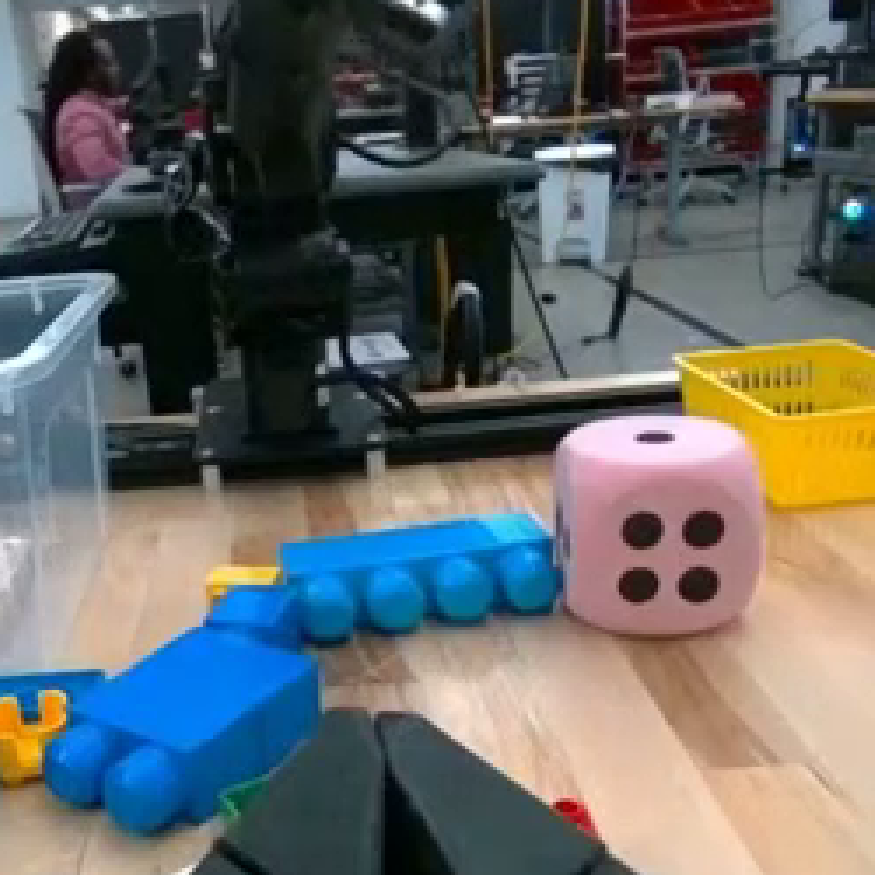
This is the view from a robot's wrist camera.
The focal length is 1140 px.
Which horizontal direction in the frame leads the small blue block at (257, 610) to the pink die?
Right.

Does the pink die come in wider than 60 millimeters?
Yes.

